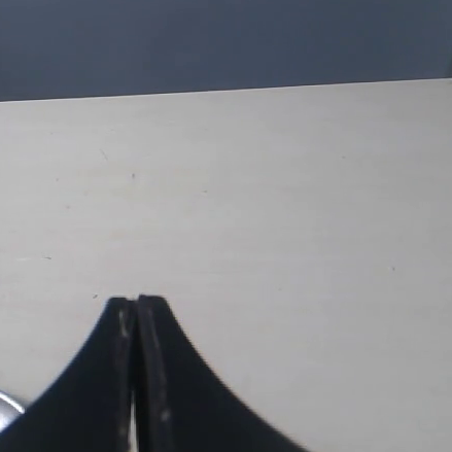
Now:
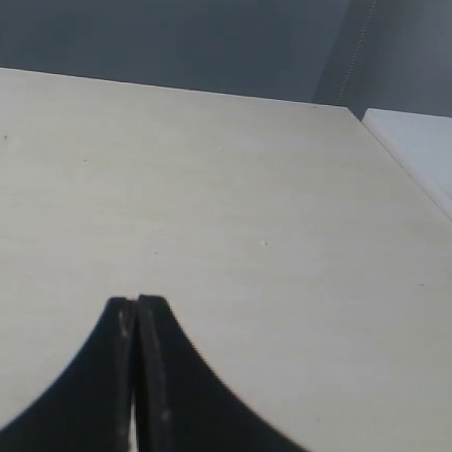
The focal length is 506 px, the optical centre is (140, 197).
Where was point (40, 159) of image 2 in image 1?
[165, 194]
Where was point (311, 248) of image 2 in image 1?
[440, 268]
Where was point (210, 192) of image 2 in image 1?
[330, 211]
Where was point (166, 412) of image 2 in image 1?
on the gripper
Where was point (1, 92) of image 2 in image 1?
[124, 124]
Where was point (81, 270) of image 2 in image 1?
[211, 310]
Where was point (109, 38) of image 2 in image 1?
[219, 28]
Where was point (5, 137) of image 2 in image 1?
[133, 175]
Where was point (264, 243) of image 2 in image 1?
[388, 266]
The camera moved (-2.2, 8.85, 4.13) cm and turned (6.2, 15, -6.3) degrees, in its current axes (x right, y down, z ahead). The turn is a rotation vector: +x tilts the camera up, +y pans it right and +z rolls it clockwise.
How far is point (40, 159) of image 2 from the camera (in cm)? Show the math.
Same point in image 1: (165, 194)
Lens distortion: small
With the camera's turn undone = (165, 194) rotated by (-6.2, -15, 6.3) degrees = (28, 245)
Disparity in y = 245 - 159 = 86 px
Pixels from centre = 245 - 197 = 48 px
Depth = (focal length · move down - pixels from centre · move ahead) / disparity = (506 · 8.85 - 48 · 4.13) / 86 = (4478.1 - 198.24) / 86 = 4279.86 / 86 = 49.8 cm
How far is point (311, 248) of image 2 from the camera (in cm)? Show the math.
Same point in image 1: (440, 268)
Lens distortion: small
With the camera's turn undone = (440, 268) rotated by (-6.2, -15, 6.3) degrees = (275, 338)
Disparity in y = 338 - 248 = 90 px
Pixels from centre = 338 - 197 = 141 px
Depth = (focal length · move down - pixels from centre · move ahead) / disparity = (506 · 8.85 - 141 · 4.13) / 90 = (4478.1 - 582.33) / 90 = 3895.77 / 90 = 43.3 cm
